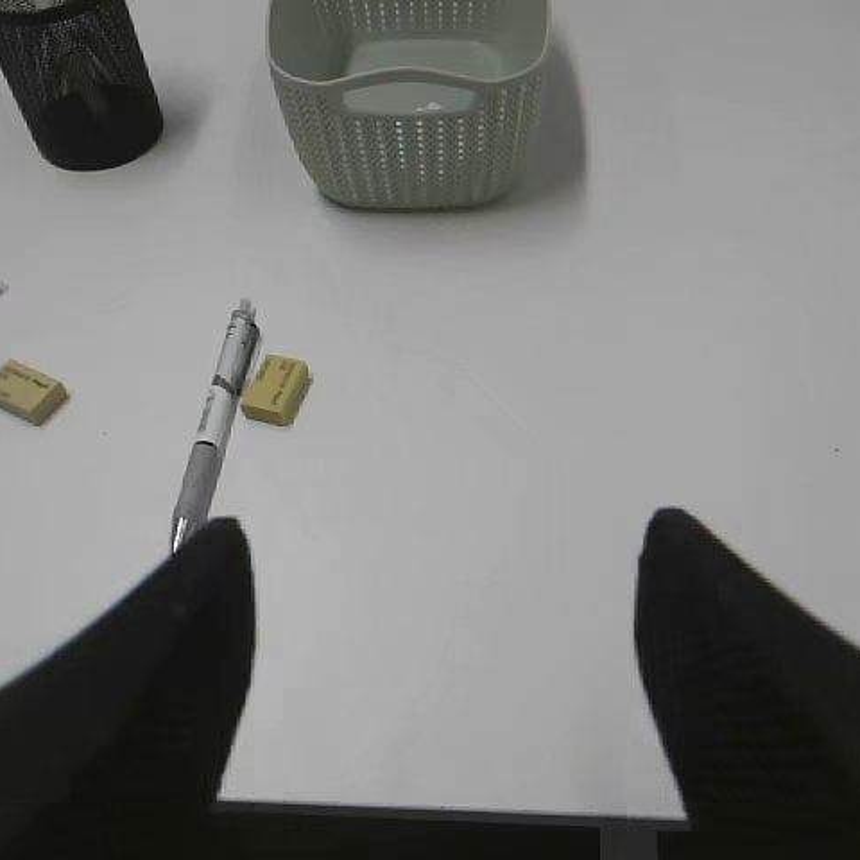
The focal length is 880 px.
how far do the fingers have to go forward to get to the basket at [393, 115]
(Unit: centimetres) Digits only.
35.4
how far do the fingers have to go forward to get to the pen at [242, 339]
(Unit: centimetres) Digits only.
30.7
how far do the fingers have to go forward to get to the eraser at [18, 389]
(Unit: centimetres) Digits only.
27.9
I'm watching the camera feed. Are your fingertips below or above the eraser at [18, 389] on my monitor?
below
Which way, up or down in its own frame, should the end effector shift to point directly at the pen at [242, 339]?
down
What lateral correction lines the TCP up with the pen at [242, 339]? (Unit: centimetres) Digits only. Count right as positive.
-9.6
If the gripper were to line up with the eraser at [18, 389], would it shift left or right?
left
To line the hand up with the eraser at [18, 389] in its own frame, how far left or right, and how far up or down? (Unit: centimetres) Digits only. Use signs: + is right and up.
[-19.4, -9.3]
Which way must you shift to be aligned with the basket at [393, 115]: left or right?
left
